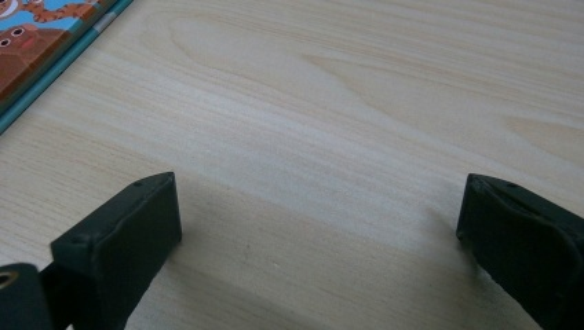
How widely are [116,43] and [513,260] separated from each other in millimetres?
172

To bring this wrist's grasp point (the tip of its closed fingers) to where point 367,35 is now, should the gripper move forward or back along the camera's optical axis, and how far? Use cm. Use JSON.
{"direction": "forward", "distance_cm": 3.1}

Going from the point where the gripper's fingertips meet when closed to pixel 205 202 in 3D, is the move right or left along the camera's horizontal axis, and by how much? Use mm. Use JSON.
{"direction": "left", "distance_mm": 38}

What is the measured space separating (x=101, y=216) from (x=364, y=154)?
8.6 cm

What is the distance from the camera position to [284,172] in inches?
4.30

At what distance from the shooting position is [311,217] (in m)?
0.100

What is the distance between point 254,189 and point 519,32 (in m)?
0.150

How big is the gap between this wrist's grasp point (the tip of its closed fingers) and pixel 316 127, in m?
0.022

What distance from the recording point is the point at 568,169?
11.0cm

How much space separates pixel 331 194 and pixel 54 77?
0.128 metres

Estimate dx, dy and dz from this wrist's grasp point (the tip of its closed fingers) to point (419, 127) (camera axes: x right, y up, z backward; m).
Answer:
(0.042, 0.022, -0.007)

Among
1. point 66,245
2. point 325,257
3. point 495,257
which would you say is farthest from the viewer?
point 325,257

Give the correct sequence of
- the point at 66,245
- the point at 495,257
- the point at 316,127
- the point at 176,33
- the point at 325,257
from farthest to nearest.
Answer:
the point at 176,33 → the point at 316,127 → the point at 325,257 → the point at 495,257 → the point at 66,245

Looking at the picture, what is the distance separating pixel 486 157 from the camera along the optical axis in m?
0.112

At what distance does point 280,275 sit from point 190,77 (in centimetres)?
9.2

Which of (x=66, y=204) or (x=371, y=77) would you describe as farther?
(x=371, y=77)

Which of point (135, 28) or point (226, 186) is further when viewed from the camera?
point (135, 28)

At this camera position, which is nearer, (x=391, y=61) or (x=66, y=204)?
(x=66, y=204)

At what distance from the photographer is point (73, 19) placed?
0.131m

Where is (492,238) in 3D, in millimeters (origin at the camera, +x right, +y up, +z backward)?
(49, -18, -72)

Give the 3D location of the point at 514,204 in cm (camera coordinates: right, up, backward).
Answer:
(5.0, -0.9, -6.7)

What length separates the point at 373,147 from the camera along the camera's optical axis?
11.5 cm

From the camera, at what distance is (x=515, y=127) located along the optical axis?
11.9cm

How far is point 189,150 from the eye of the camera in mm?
113

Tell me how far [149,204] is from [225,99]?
6.8 centimetres

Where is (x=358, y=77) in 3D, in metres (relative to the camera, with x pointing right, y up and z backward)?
(0.030, 0.038, -0.131)

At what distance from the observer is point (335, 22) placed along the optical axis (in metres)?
0.148
